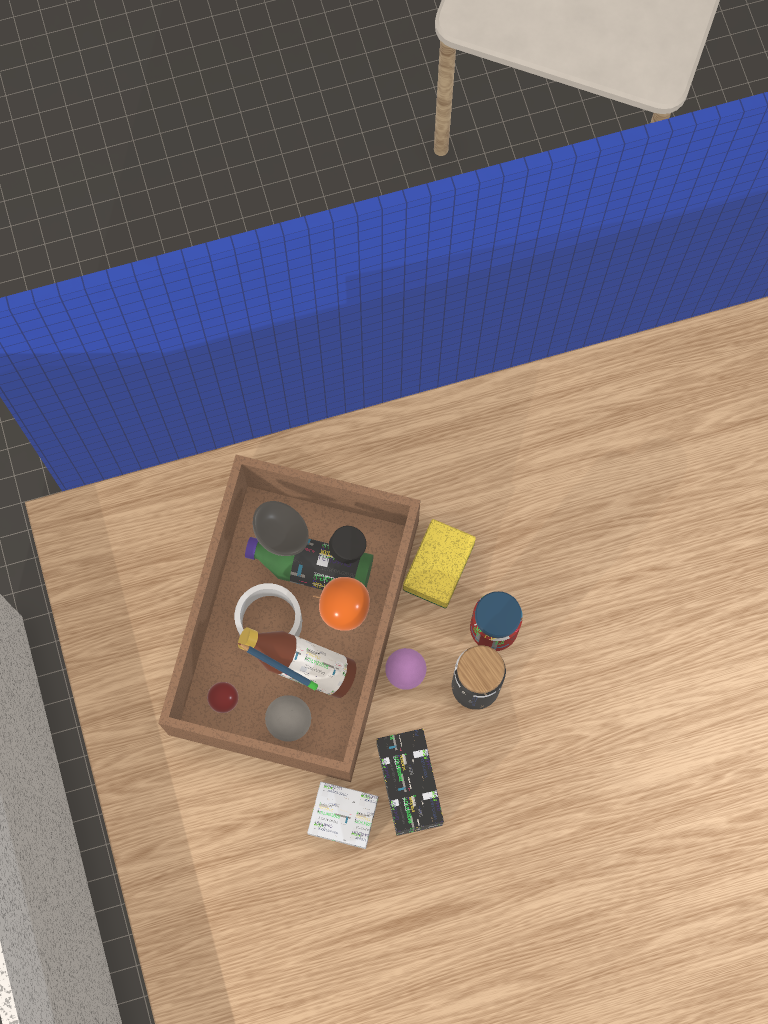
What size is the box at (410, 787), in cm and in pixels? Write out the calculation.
Real size ≈ 13.1 cm
Edge pixels: (399, 733), (420, 830)
Size in the image = √((420 - 399)² + (830 - 733)²) = 99 px
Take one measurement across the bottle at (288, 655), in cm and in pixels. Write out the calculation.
Real size ≈ 16.8 cm
Edge pixels: (240, 635), (352, 681)
Size in the image = √((352 - 240)² + (681 - 635)²) = 121 px
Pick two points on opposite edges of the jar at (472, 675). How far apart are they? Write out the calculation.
Real size ≈ 6.4 cm
Edge pixels: (455, 669), (501, 685)
Size in the image = √((501 - 455)² + (685 - 669)²) = 49 px
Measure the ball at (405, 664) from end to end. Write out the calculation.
Real size ≈ 5.6 cm
Edge pixels: (405, 648), (405, 689)
Size in the image = 689 - 648 = 41 px
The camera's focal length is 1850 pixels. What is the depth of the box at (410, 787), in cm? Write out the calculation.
Depth = focal length · real size / size in the image = 1850 · 13.1 / 99 = 244.8 cm
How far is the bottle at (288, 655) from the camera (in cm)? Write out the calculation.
Depth = focal length · real size / size in the image = 1850 · 16.8 / 121 = 256.9 cm
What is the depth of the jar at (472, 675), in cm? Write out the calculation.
Depth = focal length · real size / size in the image = 1850 · 6.4 / 49 = 241.6 cm
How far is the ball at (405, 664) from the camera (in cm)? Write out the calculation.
Depth = focal length · real size / size in the image = 1850 · 5.6 / 41 = 252.7 cm
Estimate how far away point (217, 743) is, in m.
2.485
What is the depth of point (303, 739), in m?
2.541
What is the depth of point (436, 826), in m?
2.503
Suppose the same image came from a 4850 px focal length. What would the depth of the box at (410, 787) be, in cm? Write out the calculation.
Depth = focal length · real size / size in the image = 4850 · 13.1 / 99 = 641.8 cm
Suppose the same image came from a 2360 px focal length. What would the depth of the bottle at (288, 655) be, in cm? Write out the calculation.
Depth = focal length · real size / size in the image = 2360 · 16.8 / 121 = 327.7 cm
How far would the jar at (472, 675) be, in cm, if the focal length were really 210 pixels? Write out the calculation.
Depth = focal length · real size / size in the image = 210 · 6.4 / 49 = 27.4 cm
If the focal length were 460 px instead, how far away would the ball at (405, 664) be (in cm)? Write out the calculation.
Depth = focal length · real size / size in the image = 460 · 5.6 / 41 = 62.8 cm
